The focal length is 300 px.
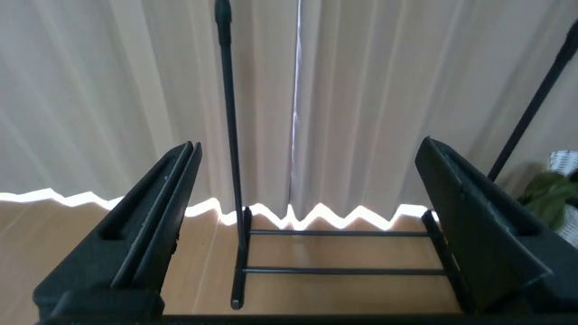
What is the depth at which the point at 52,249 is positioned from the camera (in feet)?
3.45

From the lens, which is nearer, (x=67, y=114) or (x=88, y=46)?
(x=88, y=46)

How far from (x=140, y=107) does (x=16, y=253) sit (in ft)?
2.32

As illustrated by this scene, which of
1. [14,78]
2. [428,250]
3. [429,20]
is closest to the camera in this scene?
[429,20]

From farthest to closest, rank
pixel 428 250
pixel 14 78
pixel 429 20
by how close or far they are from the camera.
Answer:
1. pixel 428 250
2. pixel 14 78
3. pixel 429 20

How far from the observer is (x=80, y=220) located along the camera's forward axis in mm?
1152

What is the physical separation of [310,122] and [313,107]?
0.152 feet

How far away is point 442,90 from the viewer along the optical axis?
0.81 m

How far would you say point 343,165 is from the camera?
0.98 m

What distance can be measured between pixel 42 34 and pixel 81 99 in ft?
0.62

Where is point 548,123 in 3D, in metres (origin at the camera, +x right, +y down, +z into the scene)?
(0.777, -0.108, 0.851)

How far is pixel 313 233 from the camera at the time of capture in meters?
1.10

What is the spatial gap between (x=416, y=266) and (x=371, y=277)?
171 mm

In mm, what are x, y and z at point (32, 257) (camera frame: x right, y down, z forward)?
(-877, 344, 1024)

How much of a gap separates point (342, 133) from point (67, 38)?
0.80m

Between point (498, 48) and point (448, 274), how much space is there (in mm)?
705

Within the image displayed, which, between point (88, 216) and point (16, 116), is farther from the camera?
point (88, 216)

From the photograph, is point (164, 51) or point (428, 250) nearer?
point (164, 51)

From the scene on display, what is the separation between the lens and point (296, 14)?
2.253 feet

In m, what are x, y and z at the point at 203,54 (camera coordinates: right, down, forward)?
(-0.215, -0.284, 0.791)

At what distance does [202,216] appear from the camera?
116.1 cm

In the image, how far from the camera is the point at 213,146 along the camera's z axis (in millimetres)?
994

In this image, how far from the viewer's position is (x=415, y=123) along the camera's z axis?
857mm
